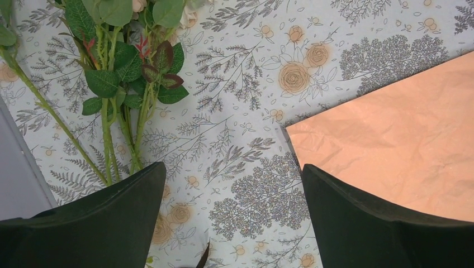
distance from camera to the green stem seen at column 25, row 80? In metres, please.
About 0.311 metres from the camera.

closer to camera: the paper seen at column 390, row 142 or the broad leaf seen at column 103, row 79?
Looks like the broad leaf.

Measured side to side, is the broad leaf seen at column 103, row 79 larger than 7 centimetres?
no

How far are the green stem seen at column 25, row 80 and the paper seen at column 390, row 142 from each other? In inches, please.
Roughly 18.9 inches in a straight line.

